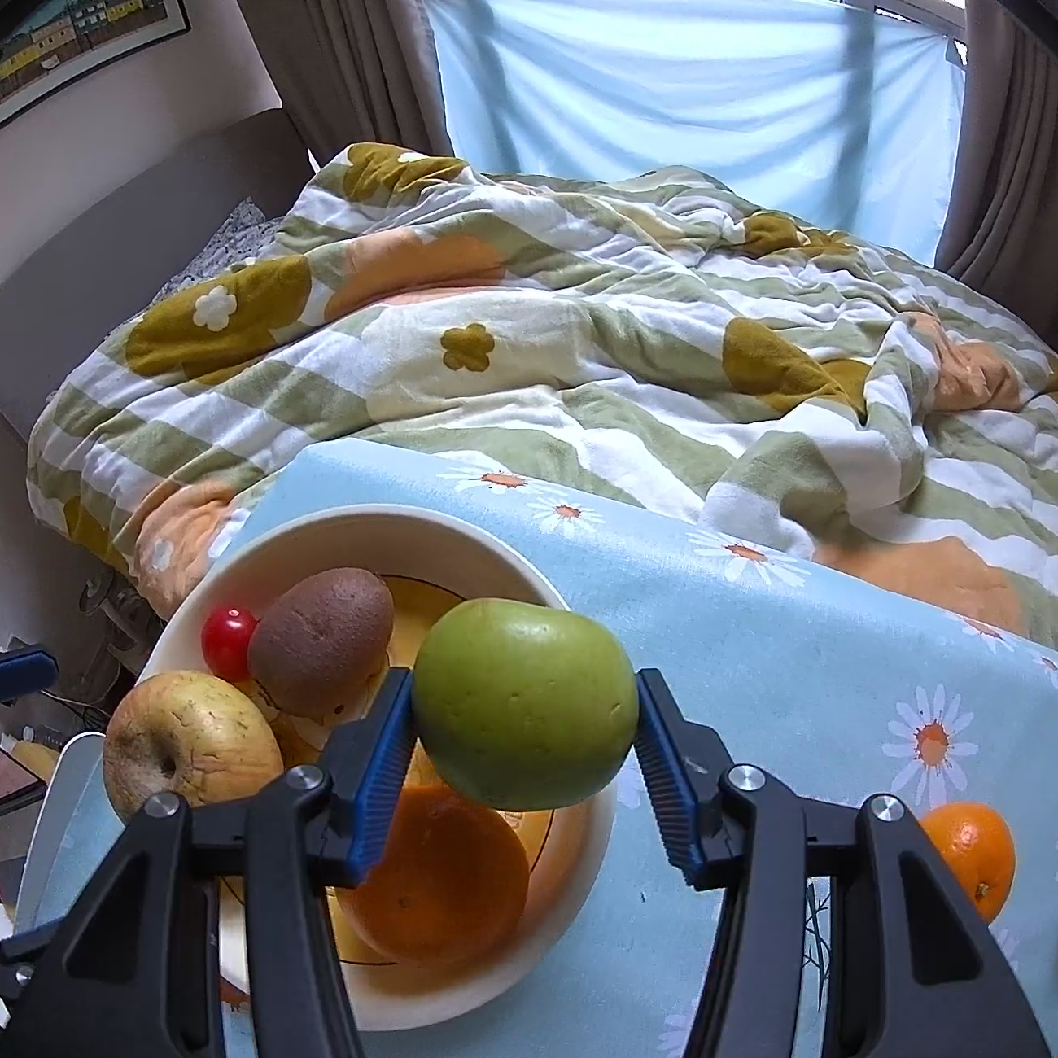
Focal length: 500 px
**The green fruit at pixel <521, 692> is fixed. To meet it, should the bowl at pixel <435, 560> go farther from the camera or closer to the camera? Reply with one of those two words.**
Closer.

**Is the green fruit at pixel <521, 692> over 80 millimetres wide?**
No.

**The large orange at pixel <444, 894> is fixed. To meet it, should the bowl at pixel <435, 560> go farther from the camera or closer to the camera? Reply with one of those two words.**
Closer.

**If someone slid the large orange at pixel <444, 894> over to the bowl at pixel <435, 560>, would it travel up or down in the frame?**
Up.

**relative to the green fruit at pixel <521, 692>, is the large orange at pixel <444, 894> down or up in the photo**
Down.

